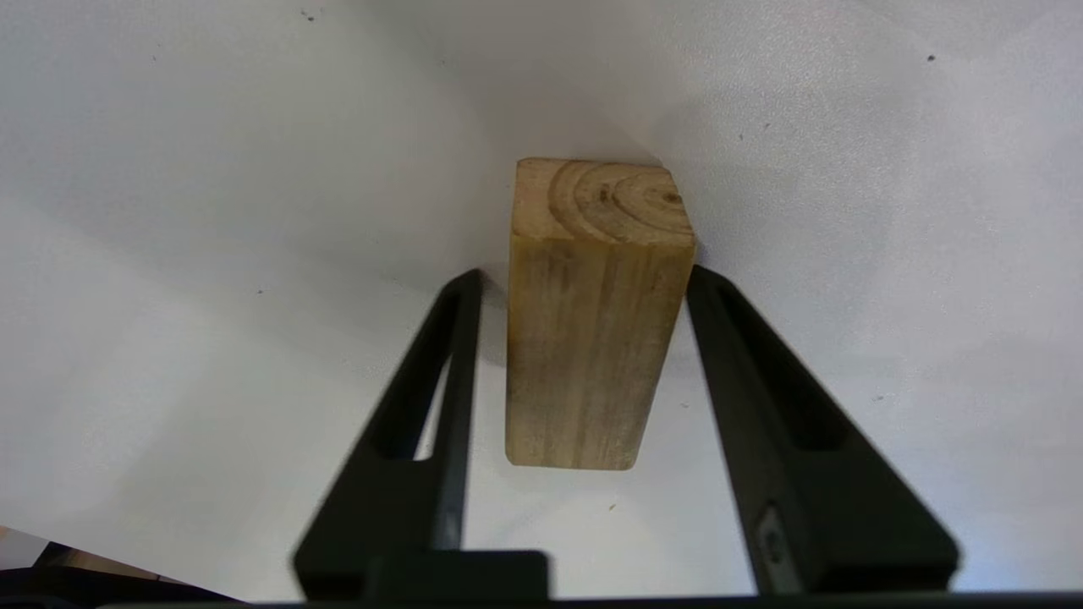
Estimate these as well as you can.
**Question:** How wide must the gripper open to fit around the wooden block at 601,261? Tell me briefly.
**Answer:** Best guess: 31 mm.

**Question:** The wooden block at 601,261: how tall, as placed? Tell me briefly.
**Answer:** I'd say 26 mm.

